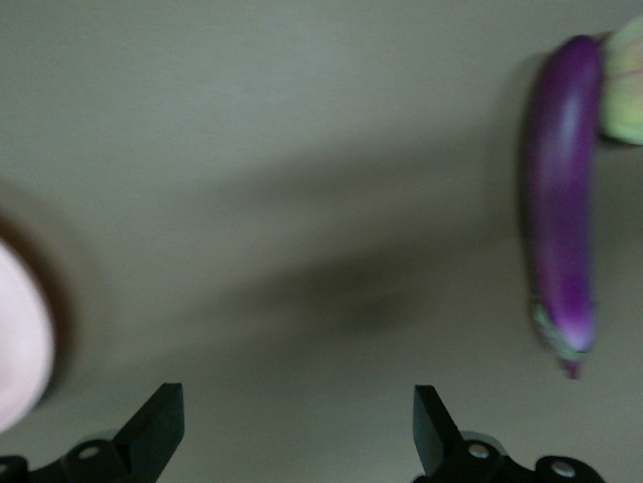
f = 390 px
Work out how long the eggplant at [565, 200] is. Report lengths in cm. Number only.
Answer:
22.4
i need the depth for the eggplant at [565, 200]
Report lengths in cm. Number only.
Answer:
25.0
